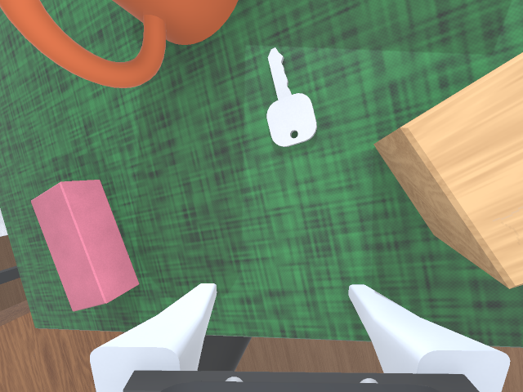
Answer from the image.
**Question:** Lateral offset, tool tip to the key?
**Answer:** right by 0.3 cm

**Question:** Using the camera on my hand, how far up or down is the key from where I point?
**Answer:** up by 8.7 cm

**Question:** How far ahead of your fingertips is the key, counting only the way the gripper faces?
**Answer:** 1.9 cm

